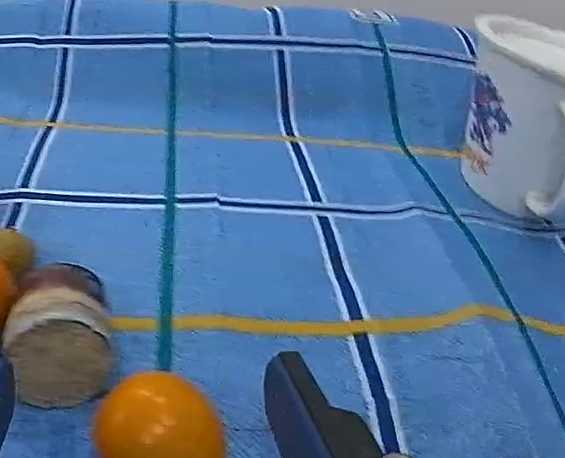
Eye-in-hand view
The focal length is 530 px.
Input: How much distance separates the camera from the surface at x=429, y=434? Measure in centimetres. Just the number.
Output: 16.9
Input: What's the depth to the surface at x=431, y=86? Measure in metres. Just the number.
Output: 0.364
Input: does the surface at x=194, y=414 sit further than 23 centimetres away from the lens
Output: no
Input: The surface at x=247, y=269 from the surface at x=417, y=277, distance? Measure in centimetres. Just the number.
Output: 7.7
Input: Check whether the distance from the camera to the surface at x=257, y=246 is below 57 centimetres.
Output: yes
